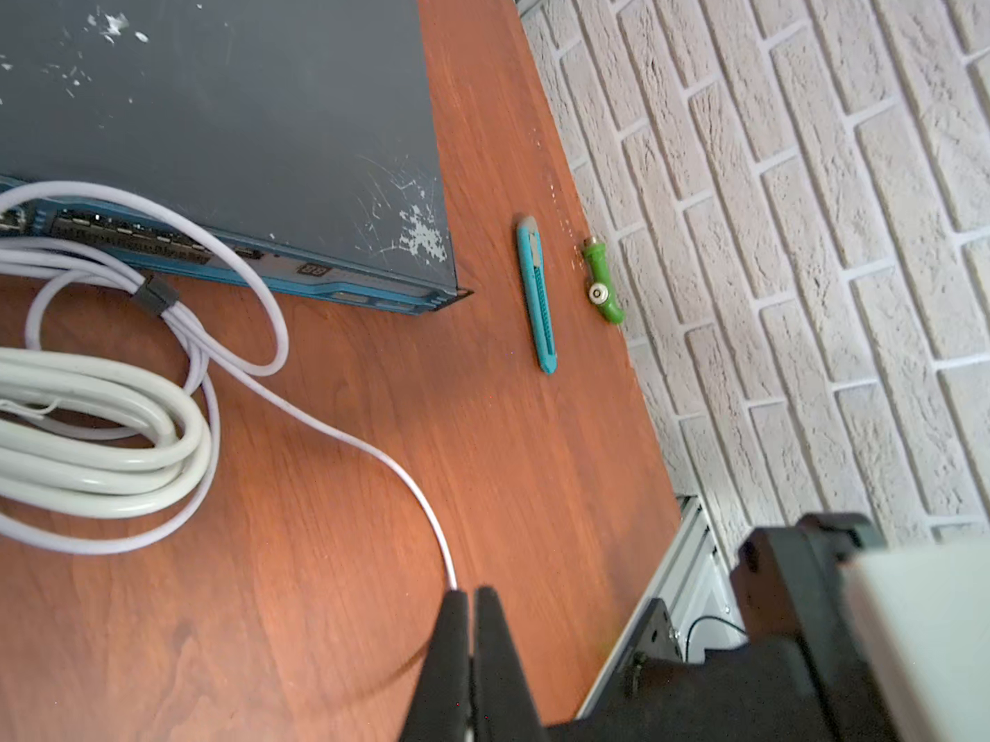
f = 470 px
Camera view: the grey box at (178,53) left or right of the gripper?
left
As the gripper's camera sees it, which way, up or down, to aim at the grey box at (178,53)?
up
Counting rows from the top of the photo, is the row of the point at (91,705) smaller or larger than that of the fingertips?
larger
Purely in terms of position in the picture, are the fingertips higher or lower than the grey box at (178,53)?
lower
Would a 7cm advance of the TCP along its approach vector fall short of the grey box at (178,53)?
yes
